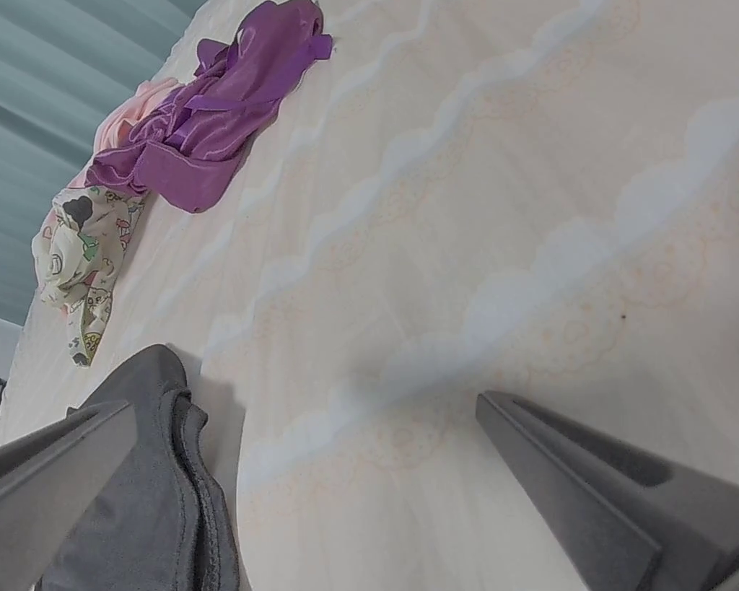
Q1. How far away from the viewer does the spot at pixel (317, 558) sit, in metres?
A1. 0.121

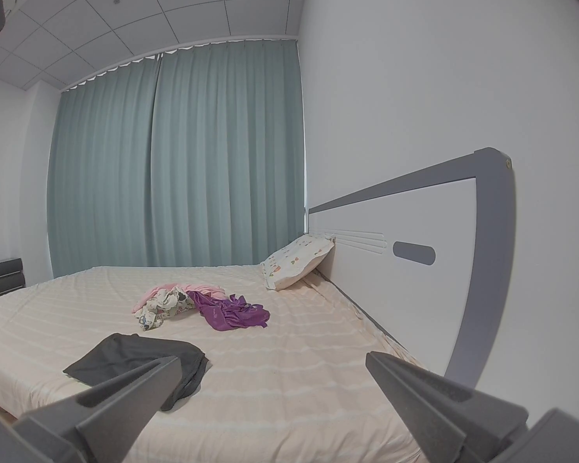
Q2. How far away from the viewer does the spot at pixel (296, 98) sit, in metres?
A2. 1.933

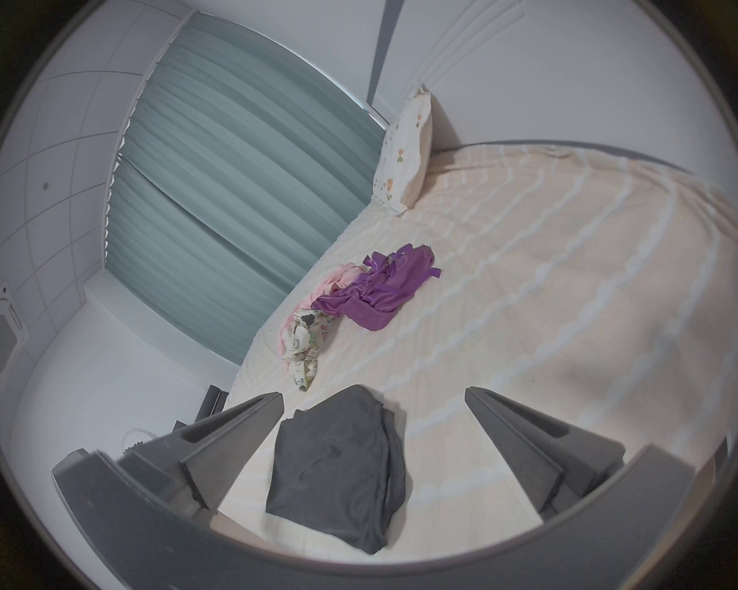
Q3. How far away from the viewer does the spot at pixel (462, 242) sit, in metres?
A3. 0.337

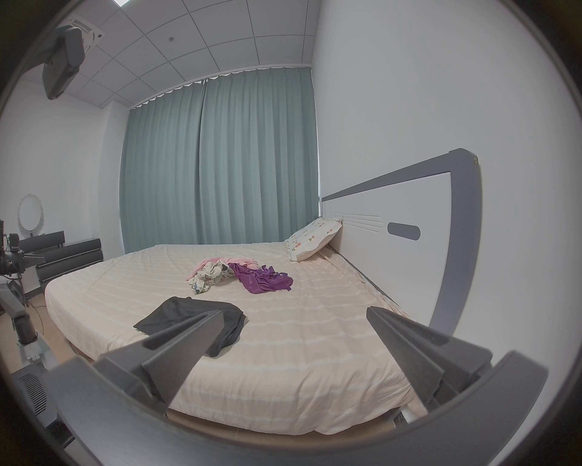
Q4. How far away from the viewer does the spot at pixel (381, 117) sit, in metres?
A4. 0.452

